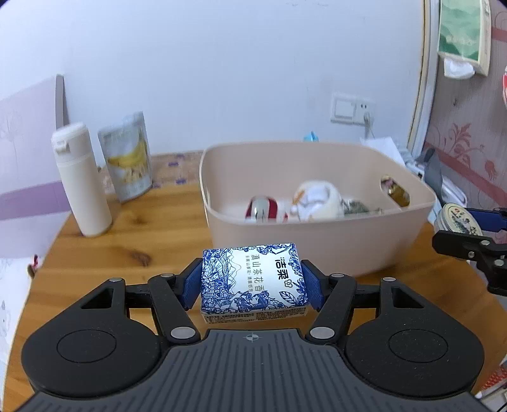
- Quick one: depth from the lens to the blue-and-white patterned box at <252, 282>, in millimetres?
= 124
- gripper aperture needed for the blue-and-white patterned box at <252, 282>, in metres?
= 0.056
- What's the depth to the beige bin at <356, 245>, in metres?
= 0.226
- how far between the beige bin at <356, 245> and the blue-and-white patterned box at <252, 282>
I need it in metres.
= 0.149
